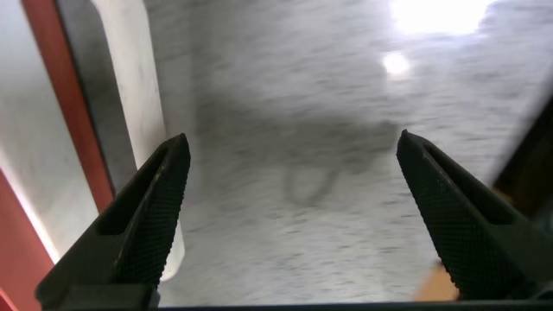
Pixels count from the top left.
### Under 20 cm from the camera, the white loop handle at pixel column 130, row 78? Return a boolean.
True

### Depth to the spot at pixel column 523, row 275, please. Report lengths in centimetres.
That's 6.2 cm.

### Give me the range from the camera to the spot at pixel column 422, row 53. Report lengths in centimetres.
Looks like 11.4 cm.

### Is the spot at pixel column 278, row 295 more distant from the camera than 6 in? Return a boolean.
True

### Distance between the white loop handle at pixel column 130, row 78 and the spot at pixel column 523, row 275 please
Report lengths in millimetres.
They're about 146 mm apart.

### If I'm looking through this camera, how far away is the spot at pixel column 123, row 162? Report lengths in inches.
Estimated at 6.4 in.

